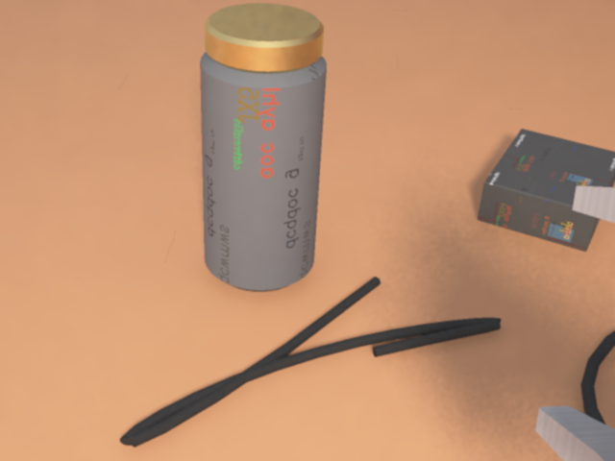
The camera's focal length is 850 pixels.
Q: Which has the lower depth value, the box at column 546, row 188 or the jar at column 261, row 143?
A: the jar
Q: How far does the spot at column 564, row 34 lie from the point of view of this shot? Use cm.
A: about 80.5 centimeters
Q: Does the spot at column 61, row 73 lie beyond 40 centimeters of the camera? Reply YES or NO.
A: YES
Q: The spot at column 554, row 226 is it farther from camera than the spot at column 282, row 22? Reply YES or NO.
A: YES
